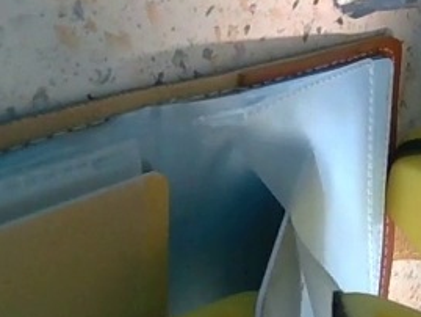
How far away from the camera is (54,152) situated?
80 mm

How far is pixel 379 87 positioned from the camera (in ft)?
0.435

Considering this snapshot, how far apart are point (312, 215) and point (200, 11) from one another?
4.9cm

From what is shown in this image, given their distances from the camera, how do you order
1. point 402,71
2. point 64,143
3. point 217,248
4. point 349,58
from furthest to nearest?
1. point 402,71
2. point 349,58
3. point 217,248
4. point 64,143

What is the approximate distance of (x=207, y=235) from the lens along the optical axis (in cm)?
10.3

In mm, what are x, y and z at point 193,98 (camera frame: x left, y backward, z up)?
(3, -99, 10)

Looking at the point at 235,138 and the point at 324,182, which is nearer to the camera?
the point at 235,138

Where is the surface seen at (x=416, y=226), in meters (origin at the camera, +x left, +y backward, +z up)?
(-0.049, -0.142, -0.016)

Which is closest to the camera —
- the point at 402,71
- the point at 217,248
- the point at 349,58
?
the point at 217,248

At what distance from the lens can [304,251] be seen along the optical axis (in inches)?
4.43

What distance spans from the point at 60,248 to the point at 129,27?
32 millimetres

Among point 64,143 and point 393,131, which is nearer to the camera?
point 64,143

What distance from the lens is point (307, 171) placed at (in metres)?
0.119

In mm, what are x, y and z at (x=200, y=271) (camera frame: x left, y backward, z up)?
(1, -104, -19)

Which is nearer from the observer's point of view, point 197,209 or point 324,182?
point 197,209

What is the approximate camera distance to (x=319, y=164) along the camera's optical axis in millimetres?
122

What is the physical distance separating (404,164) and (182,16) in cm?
7.4

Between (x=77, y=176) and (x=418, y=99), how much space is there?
0.112 m

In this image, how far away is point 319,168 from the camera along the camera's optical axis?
0.400ft

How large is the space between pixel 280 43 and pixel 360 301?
50 millimetres

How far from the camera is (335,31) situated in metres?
0.124

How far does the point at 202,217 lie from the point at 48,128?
0.099 ft

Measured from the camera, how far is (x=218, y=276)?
107mm
